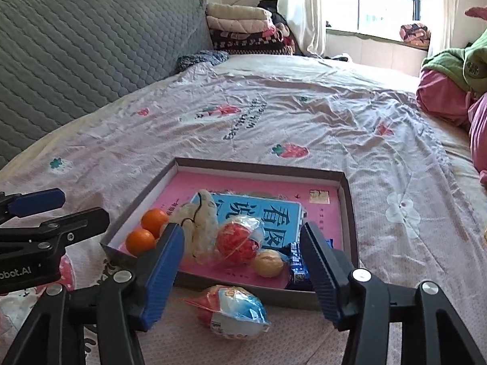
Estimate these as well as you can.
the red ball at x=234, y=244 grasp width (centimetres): 3.8
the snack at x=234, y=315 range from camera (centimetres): 17.3
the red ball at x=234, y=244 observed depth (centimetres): 24.7
